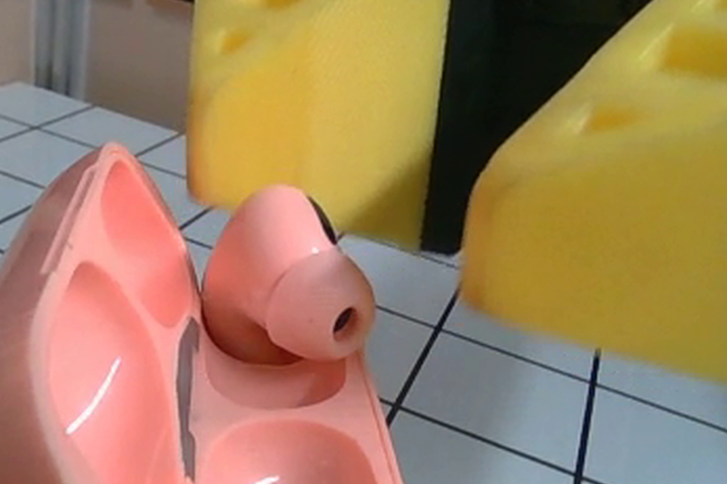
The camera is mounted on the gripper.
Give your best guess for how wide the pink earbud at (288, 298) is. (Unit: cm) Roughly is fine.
Roughly 2 centimetres

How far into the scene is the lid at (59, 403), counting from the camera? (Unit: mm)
Roughly 60 millimetres

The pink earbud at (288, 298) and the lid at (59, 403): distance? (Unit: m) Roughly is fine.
Roughly 0.03 metres

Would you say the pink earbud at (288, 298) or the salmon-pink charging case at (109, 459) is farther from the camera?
The pink earbud

